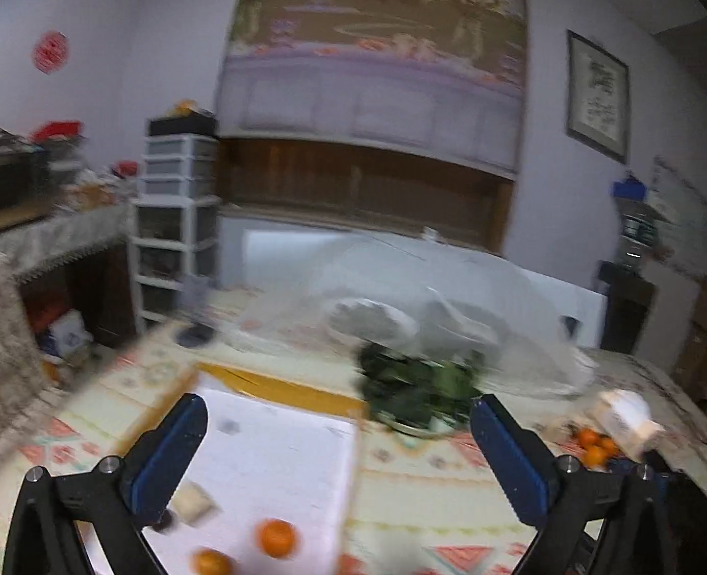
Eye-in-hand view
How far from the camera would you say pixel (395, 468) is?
It's about 0.319m away.

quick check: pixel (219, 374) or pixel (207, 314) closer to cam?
Pixel (219, 374), by the look of it.

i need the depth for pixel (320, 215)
I'd say 1.570m.

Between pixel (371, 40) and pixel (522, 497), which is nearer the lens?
Pixel (522, 497) is the nearer one.

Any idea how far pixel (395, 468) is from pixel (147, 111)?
~2.037m

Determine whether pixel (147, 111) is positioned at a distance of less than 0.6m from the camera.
No

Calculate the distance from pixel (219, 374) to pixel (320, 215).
I'd say 1.285m.

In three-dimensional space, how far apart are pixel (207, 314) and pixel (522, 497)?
Straight line: 0.624m.

